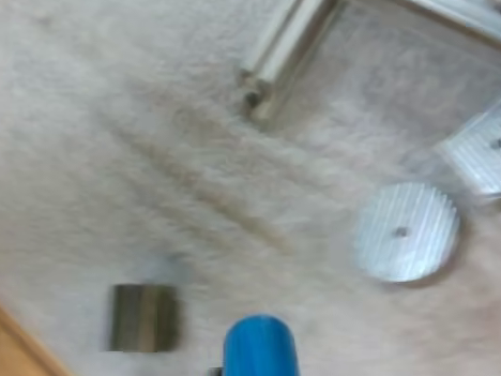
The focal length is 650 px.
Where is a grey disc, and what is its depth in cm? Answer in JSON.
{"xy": [408, 228], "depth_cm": 30.9}
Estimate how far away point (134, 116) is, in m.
0.45
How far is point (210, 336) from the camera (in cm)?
39.3
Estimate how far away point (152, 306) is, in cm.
38.8
